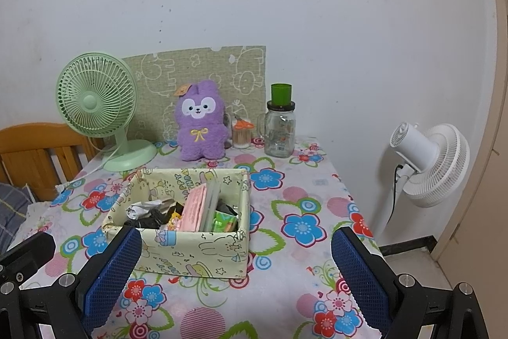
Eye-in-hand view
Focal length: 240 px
Getting the white fan to the storage box @ (173, 252) means moving it which way on screen, right or left? left
To end up at the white fan, should the purple plush rabbit be nudged left or right? right
Suppose the fingers open to 8.2 cm. Is the purple plush rabbit too wide to slip between them? Reply YES or NO. YES
Along the camera's depth axis, is the storage box @ (173, 252) farther or closer than the purple plush rabbit? closer
would the storage box @ (173, 252) travel farther from the camera or closer to it on its way to the white fan? farther
I need the image direction: is the storage box @ (173, 252) up or down from the purple plush rabbit in this shot? down
In this photo, which way must the white fan travel vertically to reach the storage box @ (173, 252): up or down? down
